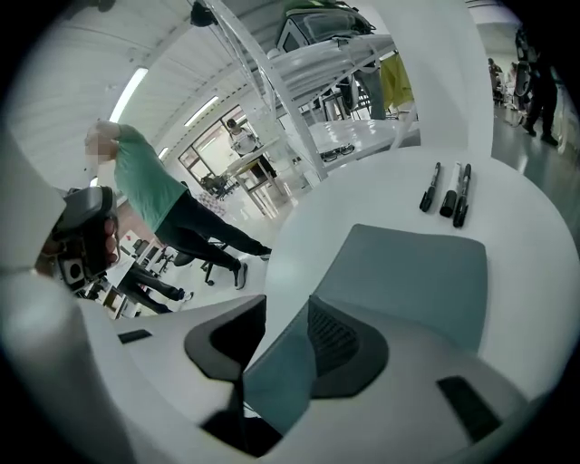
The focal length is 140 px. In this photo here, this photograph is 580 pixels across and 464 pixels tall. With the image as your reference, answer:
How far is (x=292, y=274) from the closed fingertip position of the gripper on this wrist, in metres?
0.086

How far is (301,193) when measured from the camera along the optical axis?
1954 mm

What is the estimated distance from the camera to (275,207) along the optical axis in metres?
2.058

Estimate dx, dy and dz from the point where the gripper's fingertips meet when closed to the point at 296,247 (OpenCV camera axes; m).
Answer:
(0.018, -0.022, 0.115)

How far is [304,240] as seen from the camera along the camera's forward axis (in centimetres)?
22.5

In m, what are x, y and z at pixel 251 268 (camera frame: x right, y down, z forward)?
(-0.403, 0.420, 1.375)

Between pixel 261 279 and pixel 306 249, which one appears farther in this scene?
pixel 261 279

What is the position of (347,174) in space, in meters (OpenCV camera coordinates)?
(0.135, -0.127, 0.294)

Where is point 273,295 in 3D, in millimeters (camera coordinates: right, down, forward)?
(-23, 95, 180)

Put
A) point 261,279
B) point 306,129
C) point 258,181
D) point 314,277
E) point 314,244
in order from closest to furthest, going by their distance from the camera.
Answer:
point 314,277
point 314,244
point 306,129
point 261,279
point 258,181

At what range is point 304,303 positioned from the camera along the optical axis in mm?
152

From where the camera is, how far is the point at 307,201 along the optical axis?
299mm

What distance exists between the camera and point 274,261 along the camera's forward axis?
22.6 cm

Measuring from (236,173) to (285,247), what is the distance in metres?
1.656

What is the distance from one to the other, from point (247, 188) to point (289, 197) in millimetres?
636

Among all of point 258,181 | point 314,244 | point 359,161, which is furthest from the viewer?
point 258,181

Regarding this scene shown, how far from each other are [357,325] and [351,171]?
0.321m

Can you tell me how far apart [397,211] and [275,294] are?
20.9cm

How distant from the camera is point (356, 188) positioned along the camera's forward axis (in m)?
0.243

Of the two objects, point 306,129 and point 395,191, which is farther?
point 306,129

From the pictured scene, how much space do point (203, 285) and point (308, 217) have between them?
192.5 centimetres

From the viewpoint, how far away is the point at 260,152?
160.8cm

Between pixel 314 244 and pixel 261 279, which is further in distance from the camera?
pixel 261 279

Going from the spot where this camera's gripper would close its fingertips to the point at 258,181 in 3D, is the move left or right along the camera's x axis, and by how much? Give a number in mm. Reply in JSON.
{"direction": "left", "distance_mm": 424}

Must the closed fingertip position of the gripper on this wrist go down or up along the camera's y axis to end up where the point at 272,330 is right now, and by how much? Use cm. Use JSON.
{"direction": "down", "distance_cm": 7.2}

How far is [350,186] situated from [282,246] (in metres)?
0.181

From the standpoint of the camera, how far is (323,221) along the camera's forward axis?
232mm
